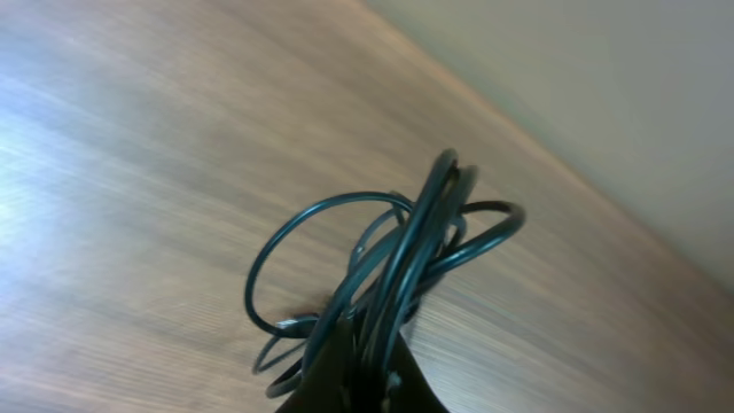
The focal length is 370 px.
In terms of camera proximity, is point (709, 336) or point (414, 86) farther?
point (709, 336)

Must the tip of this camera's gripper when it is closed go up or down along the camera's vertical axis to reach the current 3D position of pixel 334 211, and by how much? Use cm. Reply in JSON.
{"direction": "up", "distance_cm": 3.0}

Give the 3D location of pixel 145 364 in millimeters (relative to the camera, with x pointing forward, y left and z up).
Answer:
(223, 135, -95)

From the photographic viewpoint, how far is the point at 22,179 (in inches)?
8.41

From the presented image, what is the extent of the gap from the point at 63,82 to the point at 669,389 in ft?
2.336

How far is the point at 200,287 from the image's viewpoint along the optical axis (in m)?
0.246

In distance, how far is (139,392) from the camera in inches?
8.64

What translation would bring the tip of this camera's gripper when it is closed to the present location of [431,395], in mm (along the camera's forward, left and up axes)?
(-36, -11, 4)

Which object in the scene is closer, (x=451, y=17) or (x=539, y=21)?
(x=539, y=21)

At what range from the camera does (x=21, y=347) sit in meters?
0.199

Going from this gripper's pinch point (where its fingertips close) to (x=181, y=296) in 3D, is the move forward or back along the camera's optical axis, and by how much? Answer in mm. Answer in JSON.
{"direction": "forward", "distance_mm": 145}

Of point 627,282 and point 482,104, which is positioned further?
point 627,282

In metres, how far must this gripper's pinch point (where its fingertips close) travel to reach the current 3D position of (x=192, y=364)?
0.190

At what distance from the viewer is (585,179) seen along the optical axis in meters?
0.486

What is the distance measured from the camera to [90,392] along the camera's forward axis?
20.9 cm

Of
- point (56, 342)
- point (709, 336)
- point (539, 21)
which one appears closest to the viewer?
point (56, 342)

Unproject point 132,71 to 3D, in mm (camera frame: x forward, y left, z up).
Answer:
(253, 162, 93)

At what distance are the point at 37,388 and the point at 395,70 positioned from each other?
353 mm

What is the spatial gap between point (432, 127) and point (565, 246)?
0.724ft

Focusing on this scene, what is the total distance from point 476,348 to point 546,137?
26.8 centimetres

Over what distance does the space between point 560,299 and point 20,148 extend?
48.4 cm

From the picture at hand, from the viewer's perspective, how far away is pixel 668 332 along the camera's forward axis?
508 mm

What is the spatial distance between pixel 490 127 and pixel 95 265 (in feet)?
1.246

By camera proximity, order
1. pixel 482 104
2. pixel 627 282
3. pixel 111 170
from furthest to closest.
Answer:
pixel 627 282 → pixel 482 104 → pixel 111 170

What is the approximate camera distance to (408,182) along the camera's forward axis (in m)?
0.346

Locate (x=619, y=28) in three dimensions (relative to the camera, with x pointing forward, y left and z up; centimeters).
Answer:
(31.0, -21.3, 15.1)

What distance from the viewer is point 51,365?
0.203m
